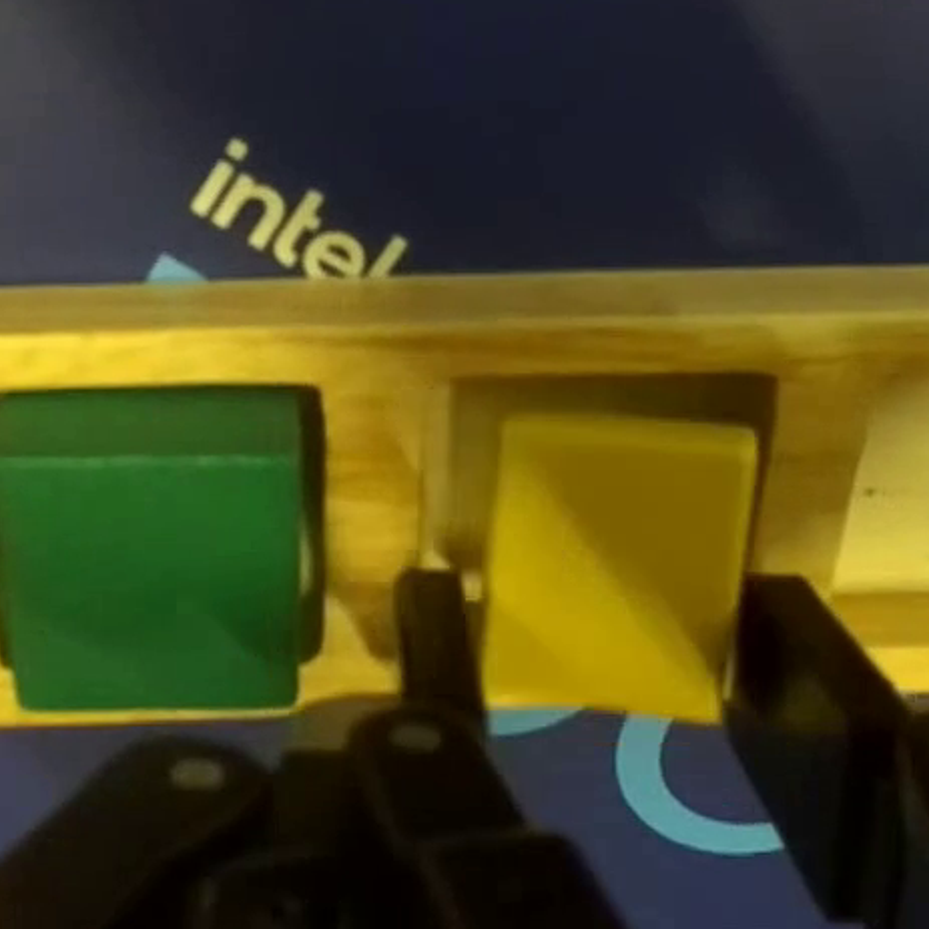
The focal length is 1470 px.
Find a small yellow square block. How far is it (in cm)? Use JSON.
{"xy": [627, 492], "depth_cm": 15.8}
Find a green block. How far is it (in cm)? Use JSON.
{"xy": [145, 506], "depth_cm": 15.3}
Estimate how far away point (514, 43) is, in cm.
15.6
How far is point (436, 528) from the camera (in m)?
0.170
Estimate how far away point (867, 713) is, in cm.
13.7
